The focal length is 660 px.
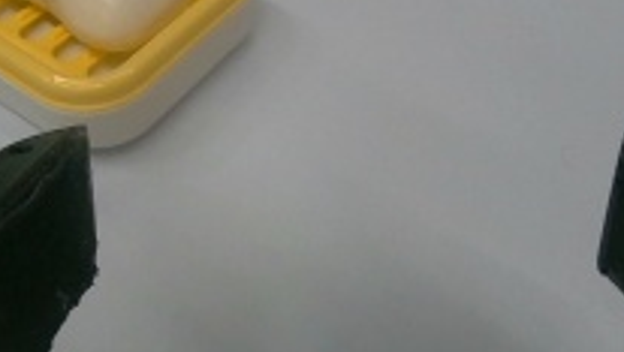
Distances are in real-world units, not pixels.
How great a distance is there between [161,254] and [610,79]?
0.19m

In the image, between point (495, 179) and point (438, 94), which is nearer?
point (495, 179)

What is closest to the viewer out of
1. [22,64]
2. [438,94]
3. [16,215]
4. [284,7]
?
[16,215]

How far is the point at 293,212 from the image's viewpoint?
0.707 ft

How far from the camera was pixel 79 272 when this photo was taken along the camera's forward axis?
0.09 metres

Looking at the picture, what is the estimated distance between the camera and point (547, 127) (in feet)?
0.80

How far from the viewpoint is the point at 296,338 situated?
0.19 meters

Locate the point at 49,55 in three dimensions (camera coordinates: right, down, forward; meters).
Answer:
(-0.094, -0.043, 0.228)

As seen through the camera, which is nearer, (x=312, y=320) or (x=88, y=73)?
(x=312, y=320)

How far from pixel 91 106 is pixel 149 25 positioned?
4.0 cm

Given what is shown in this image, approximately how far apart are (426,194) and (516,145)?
4.2cm

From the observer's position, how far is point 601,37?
0.28m

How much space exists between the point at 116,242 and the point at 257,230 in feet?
0.15

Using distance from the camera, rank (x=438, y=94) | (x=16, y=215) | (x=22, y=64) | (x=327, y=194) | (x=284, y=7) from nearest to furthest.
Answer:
(x=16, y=215)
(x=22, y=64)
(x=327, y=194)
(x=438, y=94)
(x=284, y=7)

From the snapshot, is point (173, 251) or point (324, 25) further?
point (324, 25)

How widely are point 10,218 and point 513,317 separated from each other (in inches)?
6.49

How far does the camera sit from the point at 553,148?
24.0 centimetres

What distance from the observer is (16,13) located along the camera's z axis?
0.803 feet

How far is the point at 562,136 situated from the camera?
0.24 metres

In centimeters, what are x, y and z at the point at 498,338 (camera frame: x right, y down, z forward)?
(5.4, 4.7, 19.7)

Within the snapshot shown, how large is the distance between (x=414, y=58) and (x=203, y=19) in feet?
0.30

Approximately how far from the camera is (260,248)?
20.7 cm

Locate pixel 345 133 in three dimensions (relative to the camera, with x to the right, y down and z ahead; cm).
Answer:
(1.2, -1.5, 23.6)
